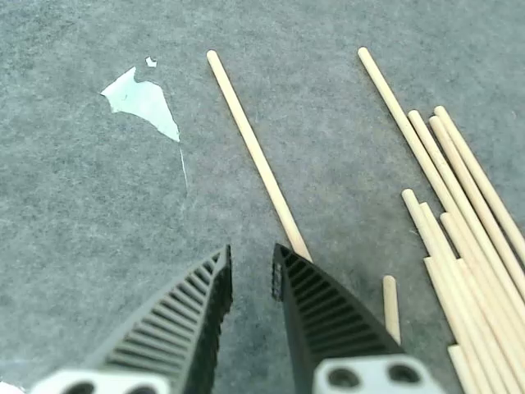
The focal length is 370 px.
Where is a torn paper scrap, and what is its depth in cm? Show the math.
Pixel: (144, 98)
Edges: (114, 82), (179, 133)
Apparent size = sqrt((179 - 114)**2 + (133 - 82)**2) = 83 px
Physical size ~ 4.3 cm
Distance from the camera = focal length * physical size / apparent size = 370 * 4.3 / 83 = 19.2 cm
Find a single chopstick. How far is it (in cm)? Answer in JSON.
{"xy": [255, 155], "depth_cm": 18.5}
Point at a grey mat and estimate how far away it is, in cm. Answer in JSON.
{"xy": [74, 213], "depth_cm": 16.4}
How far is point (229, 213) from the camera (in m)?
0.175
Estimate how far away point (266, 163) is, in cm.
18.4
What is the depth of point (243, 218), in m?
0.175
